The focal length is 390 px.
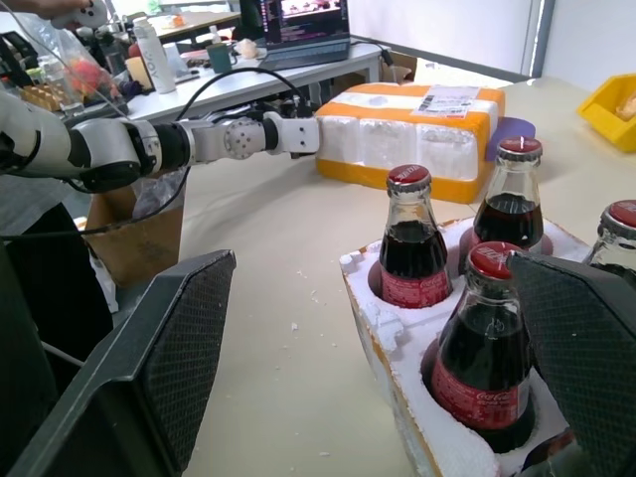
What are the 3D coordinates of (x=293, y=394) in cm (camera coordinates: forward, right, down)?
(34.1, -1.7, 13.5)

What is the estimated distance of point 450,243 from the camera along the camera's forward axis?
29.8 cm

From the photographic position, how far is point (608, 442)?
0.218 ft

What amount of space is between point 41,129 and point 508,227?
0.412 m

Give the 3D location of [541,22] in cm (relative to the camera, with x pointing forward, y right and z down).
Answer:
(95.3, 56.3, -53.6)

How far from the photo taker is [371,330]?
254 mm

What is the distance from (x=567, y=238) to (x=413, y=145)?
0.270 metres

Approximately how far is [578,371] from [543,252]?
23.6 centimetres

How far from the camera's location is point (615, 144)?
0.573 m

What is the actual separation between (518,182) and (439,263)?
0.079 metres

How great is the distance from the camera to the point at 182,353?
0.068 meters

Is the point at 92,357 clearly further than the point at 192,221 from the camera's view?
No

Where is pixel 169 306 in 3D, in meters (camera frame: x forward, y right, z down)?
(0.068, -0.025, 0.012)

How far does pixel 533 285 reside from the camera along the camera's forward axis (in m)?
0.092

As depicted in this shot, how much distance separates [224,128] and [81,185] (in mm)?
192

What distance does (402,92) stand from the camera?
603mm

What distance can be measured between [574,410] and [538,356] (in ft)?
0.051

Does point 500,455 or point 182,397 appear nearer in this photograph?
point 182,397

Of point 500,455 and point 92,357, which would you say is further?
point 500,455

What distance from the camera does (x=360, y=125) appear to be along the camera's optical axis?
0.544 meters

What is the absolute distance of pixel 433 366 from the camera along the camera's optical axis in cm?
22.5

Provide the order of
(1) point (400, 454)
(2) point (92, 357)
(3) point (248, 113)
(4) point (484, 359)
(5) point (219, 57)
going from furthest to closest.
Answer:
(5) point (219, 57)
(3) point (248, 113)
(1) point (400, 454)
(4) point (484, 359)
(2) point (92, 357)

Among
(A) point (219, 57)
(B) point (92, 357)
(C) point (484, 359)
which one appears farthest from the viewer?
(A) point (219, 57)
